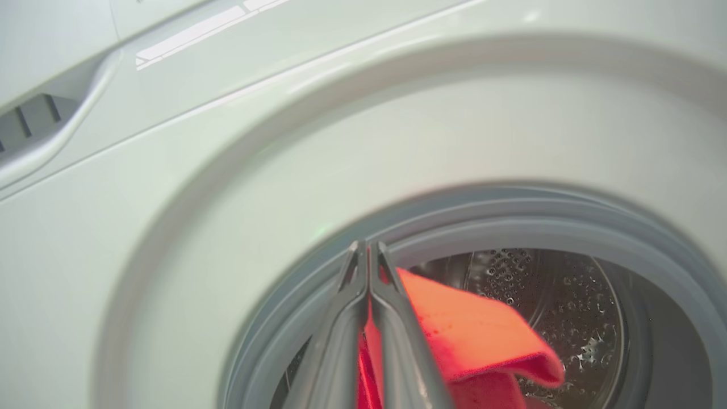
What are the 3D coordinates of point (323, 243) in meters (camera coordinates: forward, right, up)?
(0.135, -0.020, -0.014)

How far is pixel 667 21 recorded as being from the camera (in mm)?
100

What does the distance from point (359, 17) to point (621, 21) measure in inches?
3.97

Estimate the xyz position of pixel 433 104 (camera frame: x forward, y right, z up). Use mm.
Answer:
(116, 28, 46)

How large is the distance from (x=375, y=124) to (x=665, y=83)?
12.2 cm

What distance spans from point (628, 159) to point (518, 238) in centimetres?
6.1

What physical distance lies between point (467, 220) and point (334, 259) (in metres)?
0.066

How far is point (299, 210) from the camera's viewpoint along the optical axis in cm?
13.2

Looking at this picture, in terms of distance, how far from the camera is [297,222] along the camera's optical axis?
0.436 ft

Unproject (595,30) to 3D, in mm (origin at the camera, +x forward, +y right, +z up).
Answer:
(103, 89, 72)

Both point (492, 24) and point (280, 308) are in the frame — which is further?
point (280, 308)

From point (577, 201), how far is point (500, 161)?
0.044 m

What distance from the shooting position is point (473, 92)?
0.115 meters

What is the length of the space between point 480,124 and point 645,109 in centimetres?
7.1

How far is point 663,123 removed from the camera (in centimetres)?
11.5

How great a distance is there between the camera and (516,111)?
0.118 meters

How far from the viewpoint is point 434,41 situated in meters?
0.107

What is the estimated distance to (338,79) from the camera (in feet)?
0.368

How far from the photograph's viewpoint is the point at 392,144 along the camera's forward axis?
0.121m
